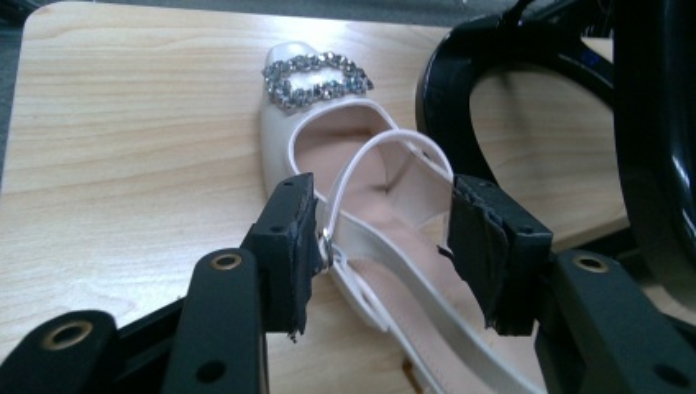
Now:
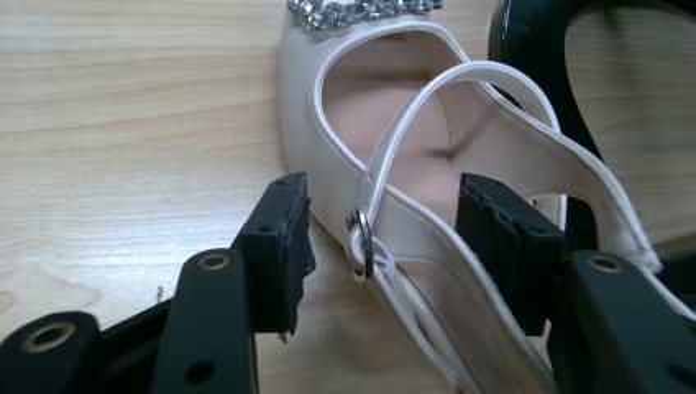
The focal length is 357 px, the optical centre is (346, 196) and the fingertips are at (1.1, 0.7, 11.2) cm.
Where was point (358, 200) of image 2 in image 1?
[321, 224]
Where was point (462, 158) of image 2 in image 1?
[395, 190]
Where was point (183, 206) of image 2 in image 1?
[192, 236]
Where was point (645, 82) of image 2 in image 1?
[532, 127]
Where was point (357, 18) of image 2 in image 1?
[315, 99]
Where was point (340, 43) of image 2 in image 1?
[305, 116]
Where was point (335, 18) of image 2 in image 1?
[300, 101]
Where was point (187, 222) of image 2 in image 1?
[196, 248]
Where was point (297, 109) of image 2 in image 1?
[276, 161]
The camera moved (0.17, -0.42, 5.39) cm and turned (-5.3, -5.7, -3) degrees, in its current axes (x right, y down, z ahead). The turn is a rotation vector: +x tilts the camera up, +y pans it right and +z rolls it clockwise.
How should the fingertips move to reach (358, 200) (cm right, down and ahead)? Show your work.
Match in image 1: (321, 224)
Lens distortion: small, but the point shifts too little to triangulate reliably
Depth by eye ≈ 10.7 cm
Right of the camera = (x − centre x) × depth ÷ focal length = (358 − 346) × 10.7 ÷ 357 = 0.4 cm
Down from the camera = (y − centre y) × depth ÷ focal length = (200 − 196) × 10.7 ÷ 357 = 0.1 cm
From the fingertips = (right, down, depth) − fingertips = (0.4, 0.1, 10.7) − (1.1, 0.7, 11.2) = (-0.7, -0.6, -0.5) cm
Between the fingers? yes
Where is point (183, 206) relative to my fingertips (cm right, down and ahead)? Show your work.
Match in image 1: (192, 236)
Lens distortion: small
With the camera's turn undone = (192, 236) rotated by (5.3, 5.7, 3) degrees = (232, 195)
Parallax in x = 232 − 183 = 49 px
Pixels from centre = 232 − 346 = -114 px
Depth = (focal length × move right − pixels from centre × move ahead) ÷ parallax = (357 × 0.17 − (-114) × 5.39) ÷ 49 = (60.69 − (-614.46)) ÷ 49 = 675.15 ÷ 49 = 13.8 cm
Right of the camera = (x − centre x) × depth ÷ focal length = (183 − 346) × 13.8 ÷ 357 = -6.3 cm
Down from the camera = (y − centre y) × depth ÷ focal length = (206 − 196) × 13.8 ÷ 357 = 0.4 cm
From the fingertips = (right, down, depth) − fingertips = (-6.3, 0.4, 13.8) − (1.1, 0.7, 11.2) = (-7.4, -0.3, 2.6) cm
Between the fingers? no
